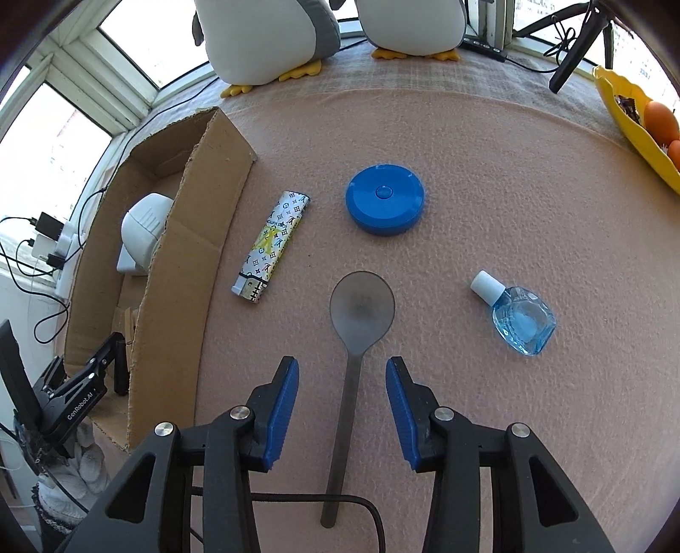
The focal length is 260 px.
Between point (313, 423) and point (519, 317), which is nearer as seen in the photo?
point (519, 317)

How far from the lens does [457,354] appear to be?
13.2 cm

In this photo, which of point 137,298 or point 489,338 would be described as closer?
point 489,338

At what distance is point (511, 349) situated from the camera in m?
0.124

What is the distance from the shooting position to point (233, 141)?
169mm

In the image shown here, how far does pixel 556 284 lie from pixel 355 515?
0.191 metres

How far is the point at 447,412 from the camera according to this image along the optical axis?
74 mm

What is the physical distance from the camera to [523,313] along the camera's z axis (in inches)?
4.49

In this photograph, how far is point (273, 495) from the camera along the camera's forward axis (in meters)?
0.132

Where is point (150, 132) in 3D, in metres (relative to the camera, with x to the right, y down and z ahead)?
(-0.367, -0.314, 0.328)

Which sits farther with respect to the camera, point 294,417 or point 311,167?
point 311,167

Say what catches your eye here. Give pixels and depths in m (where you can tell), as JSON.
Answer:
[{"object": "patterned lighter", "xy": [271, 247], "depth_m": 0.165}, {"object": "blue glass bottle", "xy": [516, 314]}, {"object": "box", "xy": [169, 263], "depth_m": 0.132}, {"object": "blue round lid", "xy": [384, 200], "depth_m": 0.149}]

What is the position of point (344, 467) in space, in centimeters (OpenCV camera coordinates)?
(0.2, 10.0, 13.0)

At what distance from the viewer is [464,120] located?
165 millimetres

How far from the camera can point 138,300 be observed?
0.662 feet

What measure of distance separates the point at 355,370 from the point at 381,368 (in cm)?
1.4

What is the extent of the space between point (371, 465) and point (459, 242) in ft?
0.464

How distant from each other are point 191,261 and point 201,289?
0.077 ft
